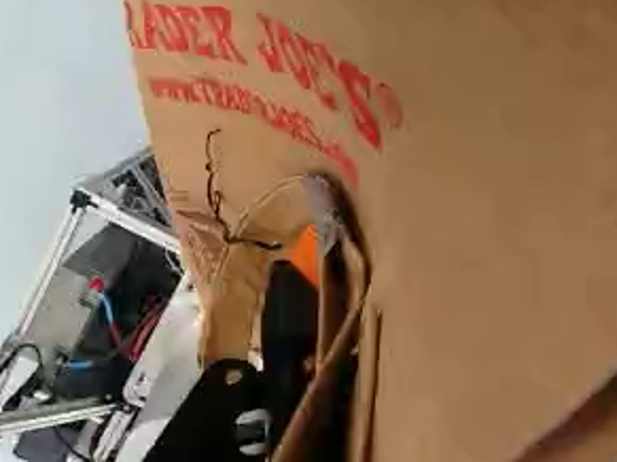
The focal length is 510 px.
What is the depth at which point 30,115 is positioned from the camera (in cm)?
123.7

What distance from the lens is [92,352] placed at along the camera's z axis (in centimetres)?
85.0

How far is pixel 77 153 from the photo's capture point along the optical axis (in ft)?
4.142

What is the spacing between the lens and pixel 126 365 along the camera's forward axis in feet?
2.711

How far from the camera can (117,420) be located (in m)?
0.816

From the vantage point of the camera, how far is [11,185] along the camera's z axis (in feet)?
4.287

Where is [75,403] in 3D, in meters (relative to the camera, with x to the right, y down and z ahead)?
(-0.321, 0.235, 0.765)

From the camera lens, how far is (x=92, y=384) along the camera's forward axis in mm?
855

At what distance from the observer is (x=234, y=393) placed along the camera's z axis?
128 millimetres

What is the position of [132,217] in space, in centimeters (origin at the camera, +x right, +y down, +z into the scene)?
(-22.3, -2.0, 67.0)

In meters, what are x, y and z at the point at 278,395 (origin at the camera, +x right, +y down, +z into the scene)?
(-0.007, 0.039, 0.130)

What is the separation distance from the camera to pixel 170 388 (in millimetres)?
619
